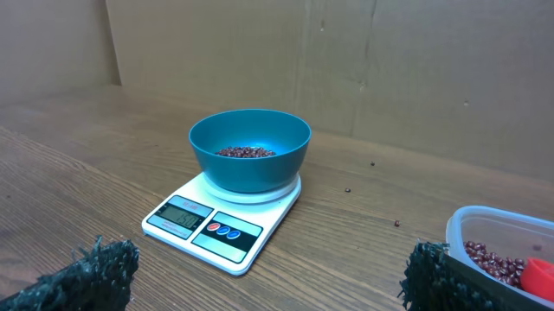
In the gripper's camera frame: up or down to point at the red scoop? down
how far is the scale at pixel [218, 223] in front of gripper along the direction its pointing approx. 208 millimeters
Estimate how far the red scoop sits to the left or right of the gripper tips. right: 242 millimeters
From the tips of the fingers, how far forward along the approach axis is the bowl at pixel [272, 130]? approx. 369 millimeters
What is the forward (approach-axis) distance from the jaw tips to the display? approx. 225 millimeters
